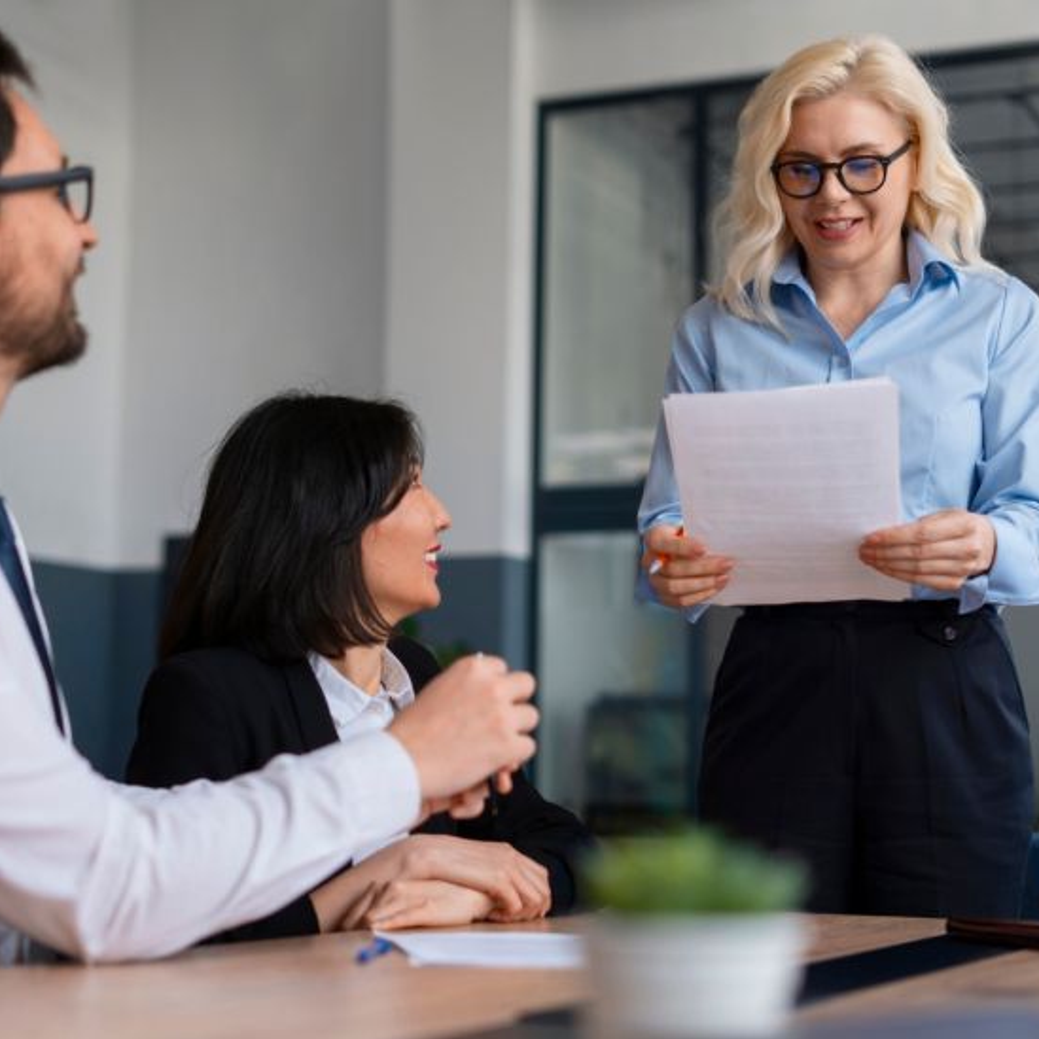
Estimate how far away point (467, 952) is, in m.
1.684
